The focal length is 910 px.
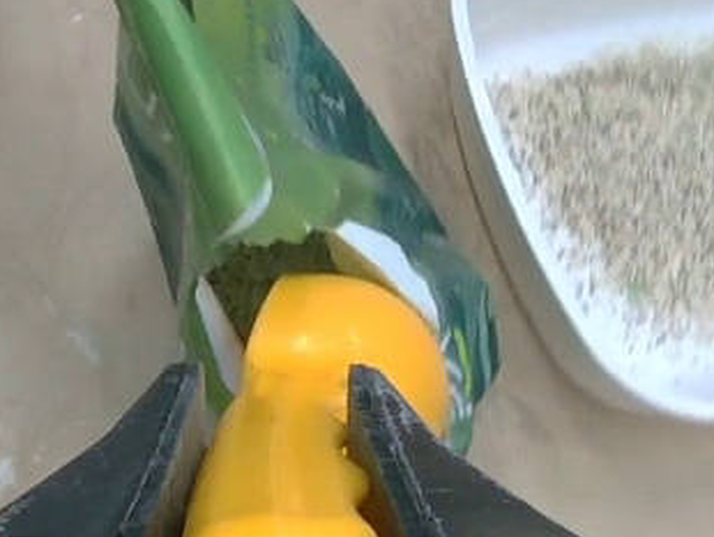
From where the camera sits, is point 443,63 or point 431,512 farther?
point 443,63

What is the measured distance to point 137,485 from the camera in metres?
0.091

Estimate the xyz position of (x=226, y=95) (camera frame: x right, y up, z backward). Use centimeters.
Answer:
(-2.7, 3.5, -18.3)

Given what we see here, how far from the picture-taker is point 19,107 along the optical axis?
47.1cm

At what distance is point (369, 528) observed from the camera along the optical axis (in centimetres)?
9.7

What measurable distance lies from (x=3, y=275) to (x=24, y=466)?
0.313ft

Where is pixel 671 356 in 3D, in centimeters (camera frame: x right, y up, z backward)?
(16.6, -4.7, -49.4)

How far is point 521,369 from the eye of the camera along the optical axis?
475mm

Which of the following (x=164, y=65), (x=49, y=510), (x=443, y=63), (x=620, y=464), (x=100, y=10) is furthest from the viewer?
(x=443, y=63)

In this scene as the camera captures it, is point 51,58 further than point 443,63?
No

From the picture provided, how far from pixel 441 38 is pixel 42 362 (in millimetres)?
298

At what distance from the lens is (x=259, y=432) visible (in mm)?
124

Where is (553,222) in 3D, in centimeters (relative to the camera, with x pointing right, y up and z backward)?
(10.8, 2.5, -51.2)

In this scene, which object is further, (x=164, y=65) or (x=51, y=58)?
(x=51, y=58)

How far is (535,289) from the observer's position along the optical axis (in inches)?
17.31

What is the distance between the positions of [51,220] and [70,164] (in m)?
0.033

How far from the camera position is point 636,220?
52.4 centimetres

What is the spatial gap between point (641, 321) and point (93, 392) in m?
0.290

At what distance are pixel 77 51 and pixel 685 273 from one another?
14.13 inches

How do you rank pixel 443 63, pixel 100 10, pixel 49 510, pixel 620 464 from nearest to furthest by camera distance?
1. pixel 49 510
2. pixel 620 464
3. pixel 100 10
4. pixel 443 63

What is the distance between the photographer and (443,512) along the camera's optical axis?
86 millimetres

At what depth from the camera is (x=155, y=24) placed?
0.184 m

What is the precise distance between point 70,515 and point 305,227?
0.434ft
